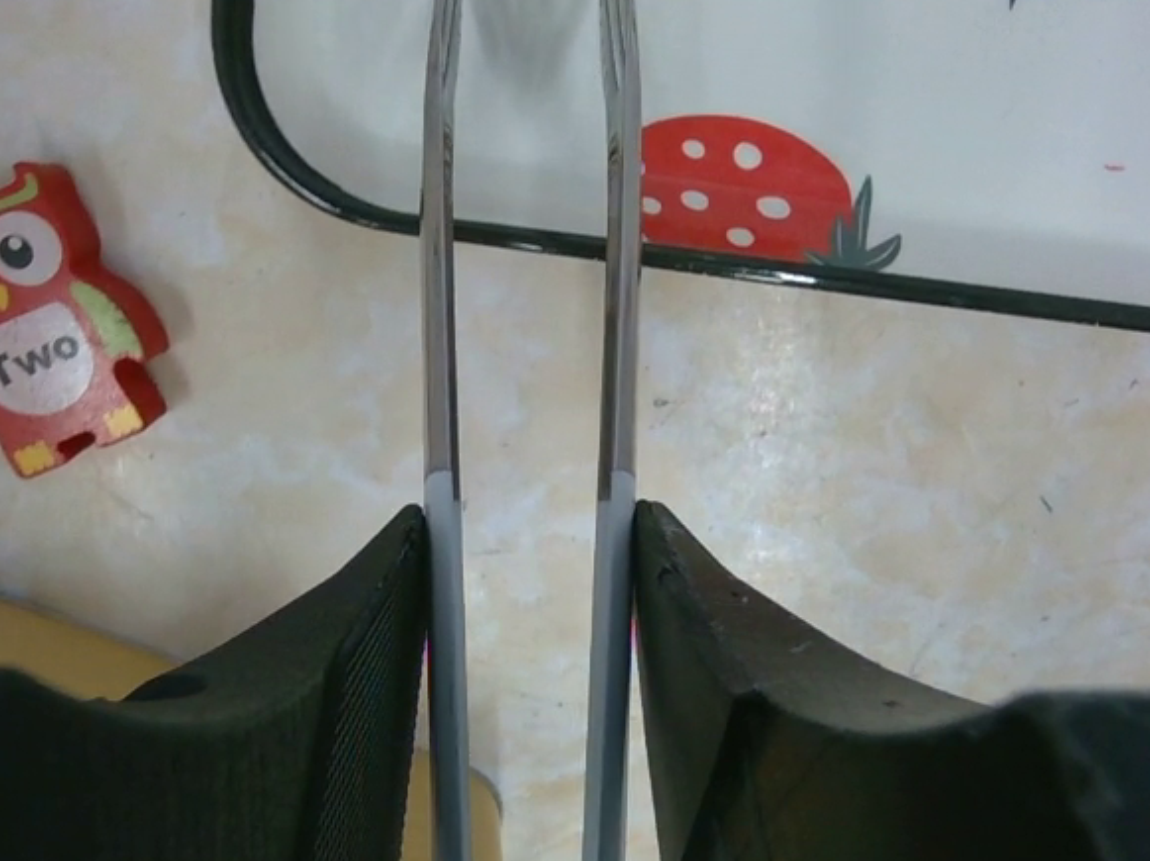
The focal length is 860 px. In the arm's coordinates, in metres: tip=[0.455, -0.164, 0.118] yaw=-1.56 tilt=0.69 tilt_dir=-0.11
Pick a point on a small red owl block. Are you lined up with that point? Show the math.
Small red owl block: at (44, 329)
Going straight down, the gripper lands at: (499, 419)
Gap right in the image ~ -0.113 m
Gap up in the image ~ 0.028 m
Image right, in the arm's axes = (cos(yaw), sin(yaw)) = (cos(-1.56), sin(-1.56)) = (0.011, -1.000)
Image up, in the arm's axes = (-sin(yaw), cos(yaw)) = (1.000, 0.011)
Move = gap right * image right + gap up * image up = -0.113 * (0.011, -1.000) + 0.028 * (1.000, 0.011) = (0.027, 0.113) m
Goal = tip + move = (0.455, -0.164) + (0.027, 0.113) = (0.482, -0.051) m
Length of the move = sqrt(0.027**2 + 0.113**2) = 0.116 m
Lined up (within 0.02 m)? 0.116 >= 0.02, so no
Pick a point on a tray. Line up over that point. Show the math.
Tray: at (998, 125)
Going straight down, the gripper lands at: (499, 419)
Gap right in the image ~ 0.136 m
Gap up in the image ~ 0.082 m
Image right, in the arm's axes = (cos(yaw), sin(yaw)) = (cos(-1.56), sin(-1.56)) = (0.011, -1.000)
Image up, in the arm's axes = (-sin(yaw), cos(yaw)) = (1.000, 0.011)
Move = gap right * image right + gap up * image up = 0.136 * (0.011, -1.000) + 0.082 * (1.000, 0.011) = (0.083, -0.135) m
Goal = tip + move = (0.455, -0.164) + (0.083, -0.135) = (0.538, -0.299) m
Length of the move = sqrt(0.083**2 + (-0.135)**2) = 0.158 m
Lined up already (within 0.02 m)? 0.158 >= 0.02, so no
